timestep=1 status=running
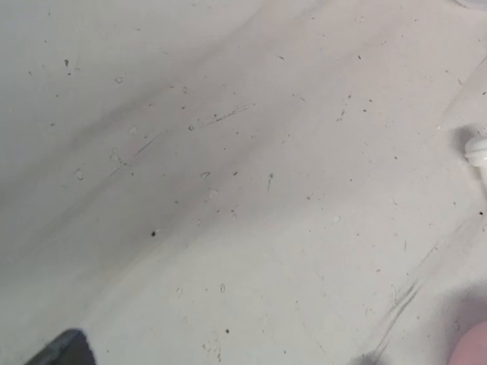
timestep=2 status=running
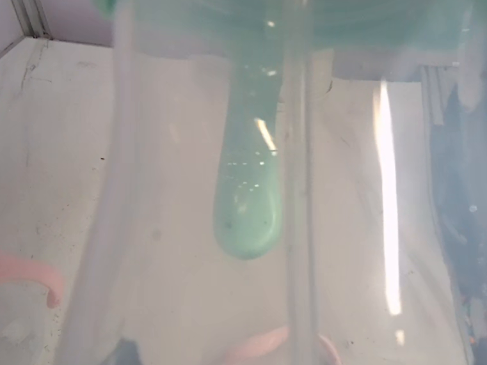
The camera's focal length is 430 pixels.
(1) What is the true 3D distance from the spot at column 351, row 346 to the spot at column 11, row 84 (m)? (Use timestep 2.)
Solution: 0.67 m
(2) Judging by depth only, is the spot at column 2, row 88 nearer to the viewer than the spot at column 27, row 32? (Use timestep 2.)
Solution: Yes
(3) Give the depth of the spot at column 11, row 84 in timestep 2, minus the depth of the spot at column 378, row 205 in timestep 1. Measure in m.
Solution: 0.47 m
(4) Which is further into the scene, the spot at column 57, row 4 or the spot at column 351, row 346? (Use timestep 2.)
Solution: The spot at column 57, row 4
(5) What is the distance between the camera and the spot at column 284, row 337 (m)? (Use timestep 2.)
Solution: 0.22 m
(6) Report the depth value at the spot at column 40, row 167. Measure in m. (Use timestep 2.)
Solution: 0.59 m
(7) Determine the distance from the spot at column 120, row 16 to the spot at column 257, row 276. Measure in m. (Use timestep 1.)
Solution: 0.16 m
